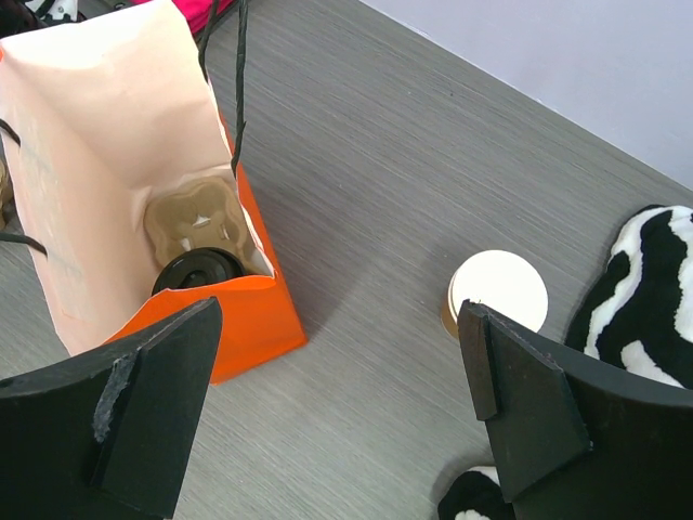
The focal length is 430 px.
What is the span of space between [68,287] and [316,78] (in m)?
0.450

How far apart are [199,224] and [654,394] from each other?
1.622 ft

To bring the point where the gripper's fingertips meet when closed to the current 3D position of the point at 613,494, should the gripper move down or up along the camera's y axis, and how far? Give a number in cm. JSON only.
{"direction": "down", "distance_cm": 2.1}

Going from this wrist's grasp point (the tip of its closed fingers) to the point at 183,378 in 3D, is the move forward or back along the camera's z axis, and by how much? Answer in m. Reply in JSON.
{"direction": "back", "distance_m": 0.033}

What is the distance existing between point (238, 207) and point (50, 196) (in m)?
0.234

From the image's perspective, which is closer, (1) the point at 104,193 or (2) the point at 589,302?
(1) the point at 104,193

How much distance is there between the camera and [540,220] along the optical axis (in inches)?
20.62

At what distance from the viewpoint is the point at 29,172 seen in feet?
0.805

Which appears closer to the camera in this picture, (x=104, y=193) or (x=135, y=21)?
(x=135, y=21)

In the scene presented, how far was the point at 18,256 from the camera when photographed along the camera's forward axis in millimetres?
489

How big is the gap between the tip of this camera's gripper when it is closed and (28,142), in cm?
23.5

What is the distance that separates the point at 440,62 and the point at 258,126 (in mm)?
270

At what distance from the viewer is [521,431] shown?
0.334ft

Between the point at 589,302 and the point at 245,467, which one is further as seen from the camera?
the point at 589,302

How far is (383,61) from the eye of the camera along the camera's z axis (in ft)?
1.934

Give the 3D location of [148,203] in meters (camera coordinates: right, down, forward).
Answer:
(-0.218, -0.062, 0.463)

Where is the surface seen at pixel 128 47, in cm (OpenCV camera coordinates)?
(-14.9, -14.4, 28.5)

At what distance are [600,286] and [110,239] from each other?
1.650ft

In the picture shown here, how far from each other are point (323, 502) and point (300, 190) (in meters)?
0.347

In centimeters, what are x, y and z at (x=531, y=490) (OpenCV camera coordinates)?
(4.2, 5.3, 9.6)

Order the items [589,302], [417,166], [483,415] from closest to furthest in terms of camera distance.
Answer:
[483,415] < [589,302] < [417,166]

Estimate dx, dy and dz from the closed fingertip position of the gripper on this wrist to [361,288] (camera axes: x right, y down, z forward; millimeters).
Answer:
(18, 16, 341)

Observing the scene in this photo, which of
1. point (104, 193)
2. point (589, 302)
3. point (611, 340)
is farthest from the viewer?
point (589, 302)

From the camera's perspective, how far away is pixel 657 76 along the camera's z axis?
1.505 feet

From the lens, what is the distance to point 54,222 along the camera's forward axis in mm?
249

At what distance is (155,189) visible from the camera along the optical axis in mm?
458

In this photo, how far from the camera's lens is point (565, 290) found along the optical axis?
0.497 meters
